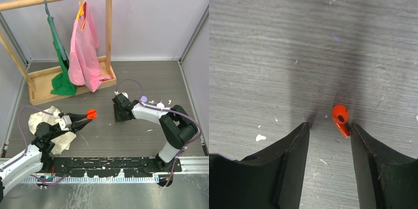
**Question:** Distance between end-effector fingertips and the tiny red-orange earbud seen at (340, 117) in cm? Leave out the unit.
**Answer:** 1.4

